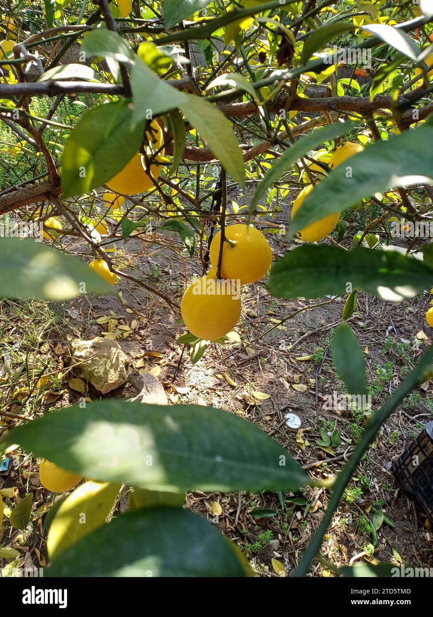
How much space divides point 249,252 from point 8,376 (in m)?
1.23

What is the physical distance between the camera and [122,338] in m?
1.85

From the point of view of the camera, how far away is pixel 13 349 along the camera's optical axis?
152 cm

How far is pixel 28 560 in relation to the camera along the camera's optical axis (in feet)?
3.62

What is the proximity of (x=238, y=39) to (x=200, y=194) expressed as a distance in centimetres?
213

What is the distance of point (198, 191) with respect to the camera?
95cm

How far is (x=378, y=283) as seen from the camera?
0.94 ft

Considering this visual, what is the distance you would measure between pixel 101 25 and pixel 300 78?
15.3 inches

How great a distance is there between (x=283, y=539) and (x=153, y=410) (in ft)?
4.26

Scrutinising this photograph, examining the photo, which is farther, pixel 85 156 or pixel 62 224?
pixel 62 224

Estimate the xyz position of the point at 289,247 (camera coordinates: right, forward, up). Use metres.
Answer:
(0.46, 2.48, 0.38)

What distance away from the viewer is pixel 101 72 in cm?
124

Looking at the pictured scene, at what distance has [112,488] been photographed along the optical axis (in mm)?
362

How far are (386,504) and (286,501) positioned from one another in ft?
1.26

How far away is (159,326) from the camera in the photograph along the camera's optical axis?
191cm

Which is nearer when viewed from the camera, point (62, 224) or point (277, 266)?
point (277, 266)

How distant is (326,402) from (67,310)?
127 centimetres

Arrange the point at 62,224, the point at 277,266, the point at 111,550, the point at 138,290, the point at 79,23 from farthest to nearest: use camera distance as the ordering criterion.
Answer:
1. the point at 138,290
2. the point at 62,224
3. the point at 79,23
4. the point at 277,266
5. the point at 111,550

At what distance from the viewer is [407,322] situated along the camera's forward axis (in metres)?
2.15

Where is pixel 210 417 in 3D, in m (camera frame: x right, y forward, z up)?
(0.00, 0.26, -0.07)

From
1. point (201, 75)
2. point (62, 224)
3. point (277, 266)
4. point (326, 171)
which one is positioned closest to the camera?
point (277, 266)

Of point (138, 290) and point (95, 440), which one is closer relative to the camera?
point (95, 440)

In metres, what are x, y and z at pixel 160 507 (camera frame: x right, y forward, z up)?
(-0.03, 0.24, -0.12)
